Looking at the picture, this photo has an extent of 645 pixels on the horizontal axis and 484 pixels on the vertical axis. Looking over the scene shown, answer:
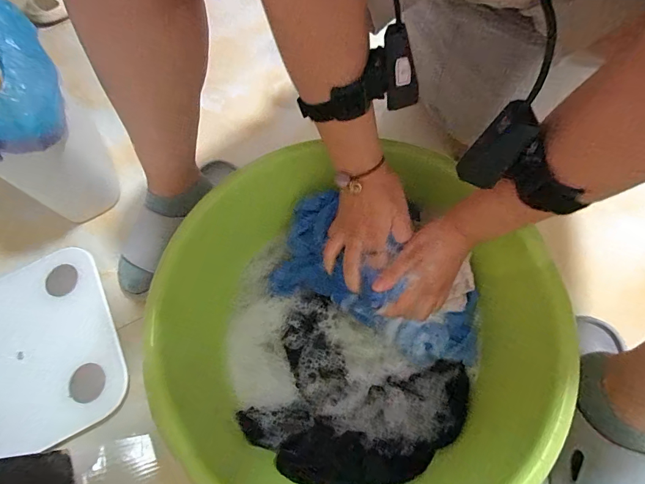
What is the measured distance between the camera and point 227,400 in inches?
19.03

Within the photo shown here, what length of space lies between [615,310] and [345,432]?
0.50 meters

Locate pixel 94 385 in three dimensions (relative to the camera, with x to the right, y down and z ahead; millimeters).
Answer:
(-339, 213, 514)

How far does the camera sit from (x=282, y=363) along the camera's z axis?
0.52 m

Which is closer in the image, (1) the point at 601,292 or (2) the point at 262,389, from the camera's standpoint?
(2) the point at 262,389

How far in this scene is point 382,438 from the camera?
0.46 metres

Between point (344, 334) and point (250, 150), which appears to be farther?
point (250, 150)

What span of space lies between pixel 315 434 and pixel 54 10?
1089 mm

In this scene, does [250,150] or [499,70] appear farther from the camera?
[250,150]

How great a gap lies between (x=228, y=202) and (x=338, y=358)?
26.7cm

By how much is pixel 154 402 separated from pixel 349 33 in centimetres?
38.2

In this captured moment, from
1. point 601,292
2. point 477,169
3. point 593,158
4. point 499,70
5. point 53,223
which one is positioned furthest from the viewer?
point 53,223

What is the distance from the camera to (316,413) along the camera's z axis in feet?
1.57

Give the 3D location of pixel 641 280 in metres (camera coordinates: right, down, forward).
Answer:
(0.513, 0.064, 0.639)

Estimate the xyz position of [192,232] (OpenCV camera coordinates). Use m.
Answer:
(-0.164, -0.012, 0.451)

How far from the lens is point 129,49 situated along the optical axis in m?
0.38

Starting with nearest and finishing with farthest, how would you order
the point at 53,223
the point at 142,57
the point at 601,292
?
the point at 142,57, the point at 601,292, the point at 53,223

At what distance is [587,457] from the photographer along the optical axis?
44.9cm

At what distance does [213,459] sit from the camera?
1.173 feet

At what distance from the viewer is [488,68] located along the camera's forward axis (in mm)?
522

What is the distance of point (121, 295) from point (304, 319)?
31.1 cm

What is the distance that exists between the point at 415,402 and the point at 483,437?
9.1cm

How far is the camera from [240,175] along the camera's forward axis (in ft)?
1.59
